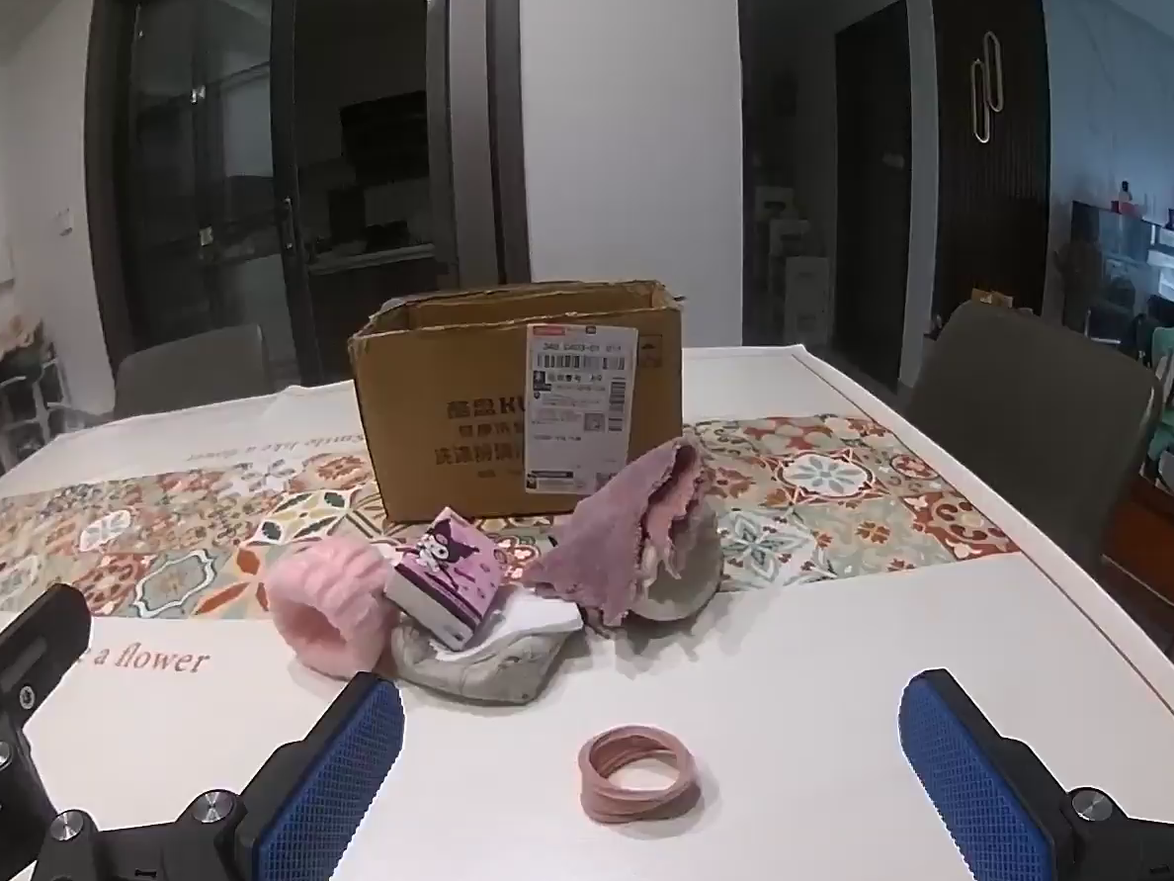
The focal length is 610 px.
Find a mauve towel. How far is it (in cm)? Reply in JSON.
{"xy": [593, 568], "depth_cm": 33.1}
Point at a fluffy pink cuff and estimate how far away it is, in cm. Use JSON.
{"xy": [330, 608], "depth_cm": 26.7}
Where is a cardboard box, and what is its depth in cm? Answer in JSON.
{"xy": [440, 362], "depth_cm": 38.9}
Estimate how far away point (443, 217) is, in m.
1.683
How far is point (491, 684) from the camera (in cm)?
27.8
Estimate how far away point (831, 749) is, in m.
0.255
